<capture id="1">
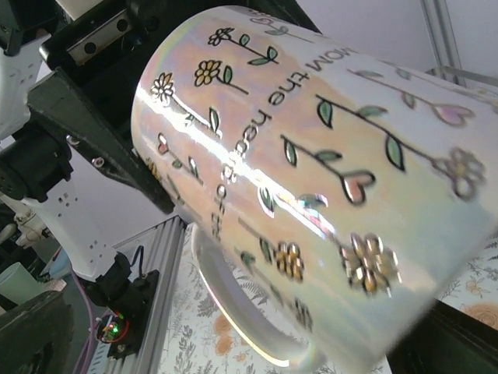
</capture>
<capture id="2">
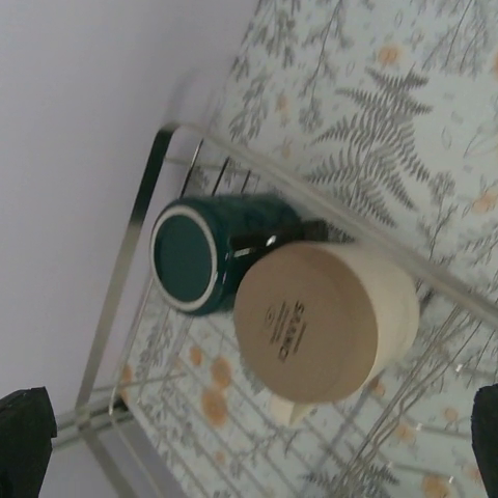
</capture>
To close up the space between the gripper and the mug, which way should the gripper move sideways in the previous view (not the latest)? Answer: right
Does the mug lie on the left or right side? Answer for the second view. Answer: right
